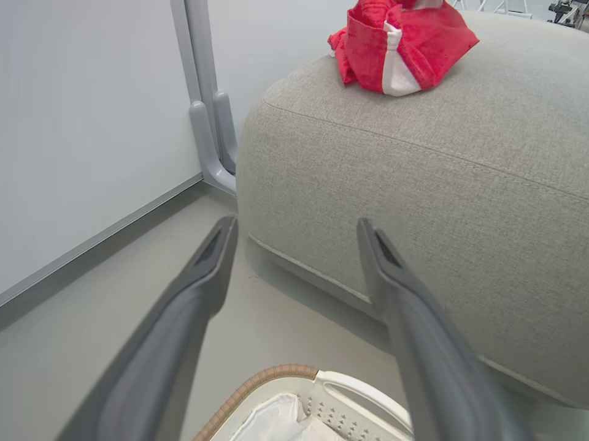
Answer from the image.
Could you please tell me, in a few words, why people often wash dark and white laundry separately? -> To stop colours from bleeding.
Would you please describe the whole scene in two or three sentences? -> A large grey upholstered piece of furniture stands on a grey floor, with a red and white piece of fabric bunched on top of it. Pale panels with grey supports stand behind it and to the left. At the bottom, between two dark gripper fingers, part of a white basket with a brown section of rim and some white material inside can be seen.
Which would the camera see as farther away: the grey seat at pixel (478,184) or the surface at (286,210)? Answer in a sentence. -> The surface at (286,210) is the farther one.
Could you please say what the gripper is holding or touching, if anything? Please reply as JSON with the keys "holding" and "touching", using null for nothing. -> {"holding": null, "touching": null}
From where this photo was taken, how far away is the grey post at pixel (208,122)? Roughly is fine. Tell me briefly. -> Close to 65 centimeters.
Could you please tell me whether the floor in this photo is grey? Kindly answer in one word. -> Yes
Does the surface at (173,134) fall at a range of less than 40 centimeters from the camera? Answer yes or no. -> no
